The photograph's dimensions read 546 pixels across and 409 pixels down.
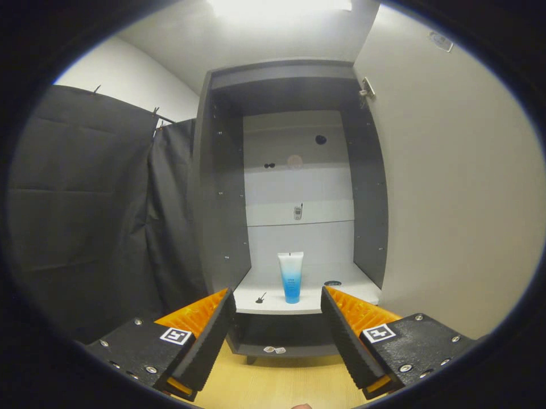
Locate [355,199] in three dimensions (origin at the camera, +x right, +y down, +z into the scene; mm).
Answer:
(246, -20, 521)

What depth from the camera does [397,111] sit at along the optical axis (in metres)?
0.20

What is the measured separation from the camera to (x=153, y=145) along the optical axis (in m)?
1.01

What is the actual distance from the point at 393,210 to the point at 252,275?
1.377 feet

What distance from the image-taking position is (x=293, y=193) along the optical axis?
0.58 metres

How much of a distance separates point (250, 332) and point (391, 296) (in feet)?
1.32

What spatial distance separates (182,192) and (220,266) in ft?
2.50

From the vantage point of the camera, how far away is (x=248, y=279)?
478 mm

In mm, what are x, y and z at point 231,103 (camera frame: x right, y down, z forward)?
(-123, -342, 462)

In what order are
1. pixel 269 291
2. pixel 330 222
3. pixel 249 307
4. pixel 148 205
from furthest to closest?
pixel 148 205 → pixel 330 222 → pixel 269 291 → pixel 249 307

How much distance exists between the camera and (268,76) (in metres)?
0.34

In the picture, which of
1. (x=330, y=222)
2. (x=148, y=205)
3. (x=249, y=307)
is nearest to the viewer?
(x=249, y=307)

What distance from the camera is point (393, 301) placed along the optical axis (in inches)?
9.06

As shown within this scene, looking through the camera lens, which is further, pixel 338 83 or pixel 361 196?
pixel 361 196

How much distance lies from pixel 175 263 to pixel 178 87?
7.060 ft

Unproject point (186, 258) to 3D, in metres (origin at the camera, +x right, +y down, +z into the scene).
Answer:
(-0.454, 0.320, 0.864)

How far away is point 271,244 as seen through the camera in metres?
0.58

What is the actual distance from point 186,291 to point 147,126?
125.9cm

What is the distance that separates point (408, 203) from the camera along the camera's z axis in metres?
0.22

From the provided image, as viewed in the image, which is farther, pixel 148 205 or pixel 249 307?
pixel 148 205

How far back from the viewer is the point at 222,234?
385 millimetres

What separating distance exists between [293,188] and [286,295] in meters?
0.37

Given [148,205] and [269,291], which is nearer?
[269,291]
